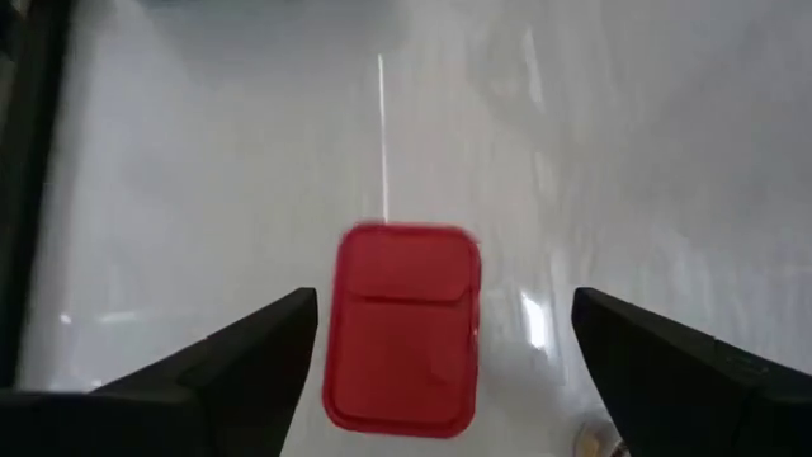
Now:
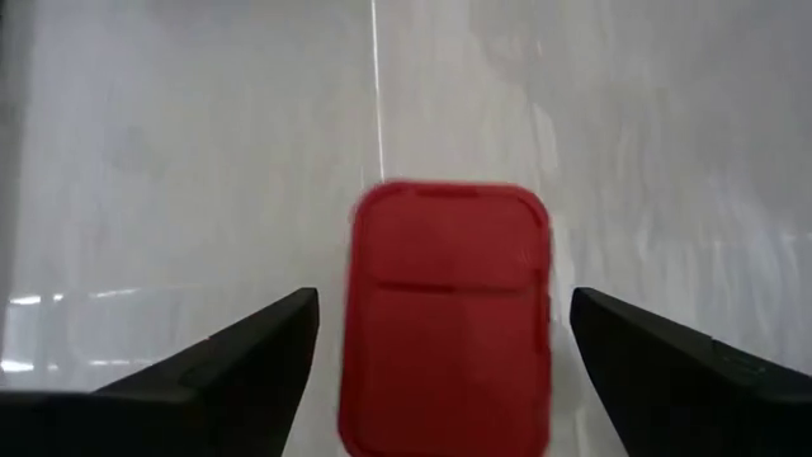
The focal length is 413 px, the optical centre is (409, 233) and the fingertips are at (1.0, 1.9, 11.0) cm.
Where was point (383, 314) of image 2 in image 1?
[358, 320]
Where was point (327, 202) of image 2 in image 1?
[322, 236]
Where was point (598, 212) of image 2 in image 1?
[541, 246]
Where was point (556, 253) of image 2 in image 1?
[490, 275]
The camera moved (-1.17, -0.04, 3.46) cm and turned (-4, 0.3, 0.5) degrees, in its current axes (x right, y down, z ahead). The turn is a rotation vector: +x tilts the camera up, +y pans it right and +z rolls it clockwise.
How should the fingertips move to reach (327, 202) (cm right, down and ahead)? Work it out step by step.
Same point in image 1: (322, 236)
Lens distortion: small
Without the rotation = (322, 236) rotated by (4, -0.3, -0.5) degrees = (319, 208)
Disparity in x = 319 − 327 = -8 px, too small to triangulate
Estimated depth ≈ 17.1 cm
Right of the camera = (x − centre x) × depth ÷ focal length = (327 − 409) × 17.1 ÷ 413 = -3.4 cm
Down from the camera = (y − centre y) × depth ÷ focal length = (202 − 233) × 17.1 ÷ 413 = -1.3 cm
From the fingertips = (right, down, depth) − fingertips = (-3.4, -1.3, 17.1) − (1.0, 1.9, 11.0) = (-4.4, -3.2, 6.1) cm
Between the fingers? no
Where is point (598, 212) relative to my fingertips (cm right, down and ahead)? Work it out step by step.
Same point in image 1: (541, 246)
Lens distortion: small
Without the rotation = (541, 246) rotated by (4, -0.3, -0.5) degrees = (539, 216)
Disparity in x = 539 − 598 = -59 px
Pixels from centre = 539 − 409 = 130 px
Depth = (focal length × move right − pixels from centre × move ahead) ÷ disparity = (413 × (-1.17) − 130 × 3.46) ÷ (-59) = (-483.21 − 449.8) ÷ (-59) = -933.01 ÷ (-59) = 15.8 cm
Right of the camera = (x − centre x) × depth ÷ focal length = (598 − 409) × 15.8 ÷ 413 = 7.2 cm
Down from the camera = (y − centre y) × depth ÷ focal length = (212 − 233) × 15.8 ÷ 413 = -0.8 cm
From the fingertips = (right, down, depth) − fingertips = (7.2, -0.8, 15.8) − (1.0, 1.9, 11.0) = (6.2, -2.7, 4.8) cm
Between the fingers? no
